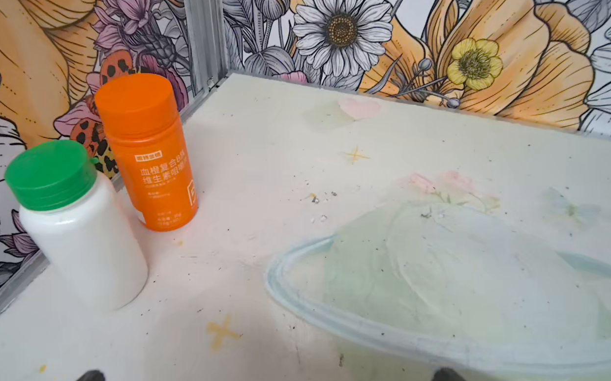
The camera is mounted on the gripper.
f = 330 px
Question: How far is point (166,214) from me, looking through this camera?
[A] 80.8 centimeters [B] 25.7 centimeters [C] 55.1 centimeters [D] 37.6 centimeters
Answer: B

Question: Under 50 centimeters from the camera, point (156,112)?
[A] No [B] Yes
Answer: B

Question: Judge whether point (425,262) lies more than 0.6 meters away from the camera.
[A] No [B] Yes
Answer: A

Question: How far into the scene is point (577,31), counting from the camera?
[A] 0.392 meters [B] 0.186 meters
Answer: A

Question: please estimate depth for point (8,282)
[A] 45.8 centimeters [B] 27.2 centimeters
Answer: B

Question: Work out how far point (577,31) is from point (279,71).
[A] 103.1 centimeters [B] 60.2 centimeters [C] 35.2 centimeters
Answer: C

